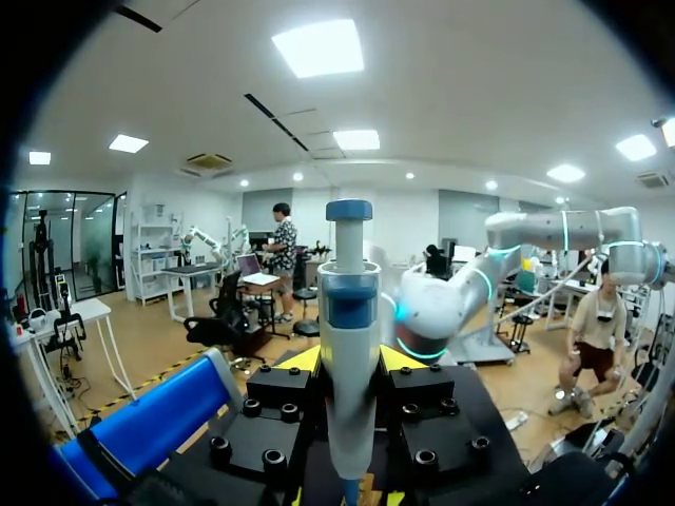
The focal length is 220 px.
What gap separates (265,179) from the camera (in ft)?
15.001

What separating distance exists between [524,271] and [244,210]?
663.6 centimetres

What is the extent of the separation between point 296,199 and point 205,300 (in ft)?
11.218

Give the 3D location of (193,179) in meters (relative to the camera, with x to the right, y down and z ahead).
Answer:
(-3.447, -1.876, 3.847)

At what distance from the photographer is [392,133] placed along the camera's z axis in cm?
261.0

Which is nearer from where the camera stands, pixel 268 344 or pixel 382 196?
pixel 268 344

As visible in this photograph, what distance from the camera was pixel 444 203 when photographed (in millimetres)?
5016

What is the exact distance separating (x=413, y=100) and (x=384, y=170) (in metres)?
2.213

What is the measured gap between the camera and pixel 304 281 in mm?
4266

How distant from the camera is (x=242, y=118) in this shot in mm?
2017

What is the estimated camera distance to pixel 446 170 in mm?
3525

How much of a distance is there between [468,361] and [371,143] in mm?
3038

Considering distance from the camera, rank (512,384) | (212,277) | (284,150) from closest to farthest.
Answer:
(512,384) < (284,150) < (212,277)

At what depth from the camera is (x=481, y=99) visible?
1451 mm

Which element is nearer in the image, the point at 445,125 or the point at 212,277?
the point at 445,125

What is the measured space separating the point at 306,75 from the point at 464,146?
2.415 m

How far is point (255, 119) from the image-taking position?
2.100m

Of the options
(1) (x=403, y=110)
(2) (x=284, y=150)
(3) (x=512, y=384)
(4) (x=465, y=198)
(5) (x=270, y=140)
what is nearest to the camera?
(3) (x=512, y=384)

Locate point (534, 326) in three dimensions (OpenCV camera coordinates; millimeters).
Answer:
(3098, 1042, 2677)

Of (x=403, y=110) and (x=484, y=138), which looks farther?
(x=484, y=138)

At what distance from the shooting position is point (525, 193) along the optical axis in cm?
385.1

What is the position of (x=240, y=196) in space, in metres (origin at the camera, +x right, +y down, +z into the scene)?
(-3.227, -2.024, 5.961)

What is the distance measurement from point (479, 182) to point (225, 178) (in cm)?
545.0
